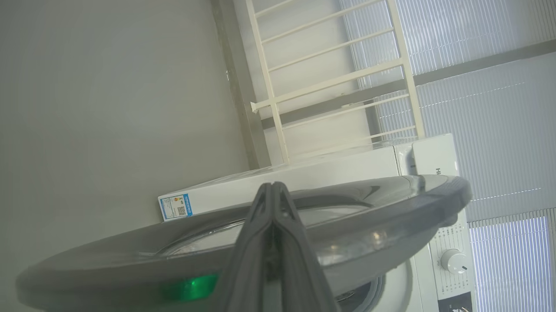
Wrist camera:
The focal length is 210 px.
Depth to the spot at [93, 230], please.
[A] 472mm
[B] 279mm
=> [A]
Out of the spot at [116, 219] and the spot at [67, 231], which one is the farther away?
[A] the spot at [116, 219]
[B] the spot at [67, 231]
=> [A]
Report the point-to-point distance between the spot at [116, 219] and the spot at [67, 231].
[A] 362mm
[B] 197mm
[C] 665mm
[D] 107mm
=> [D]
